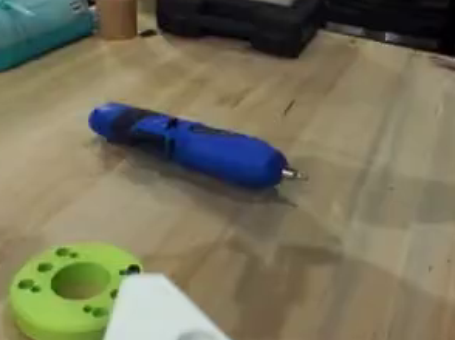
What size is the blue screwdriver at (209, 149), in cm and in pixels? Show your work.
Physical span ≈ 22.0 cm
Endpoints: (90, 114), (303, 178)
Span in the image = √((303 - 90)² + (178 - 114)²) = 222 px
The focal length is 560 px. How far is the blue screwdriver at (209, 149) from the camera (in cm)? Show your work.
Depth = focal length × physical span / span in the image = 560 × 22.0 / 222 = 55.5 cm
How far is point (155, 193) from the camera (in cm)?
50.7
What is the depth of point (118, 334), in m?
0.11
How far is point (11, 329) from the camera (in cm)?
36.1
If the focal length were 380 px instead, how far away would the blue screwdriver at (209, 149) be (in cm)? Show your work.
Depth = focal length × physical span / span in the image = 380 × 22.0 / 222 = 37.7 cm
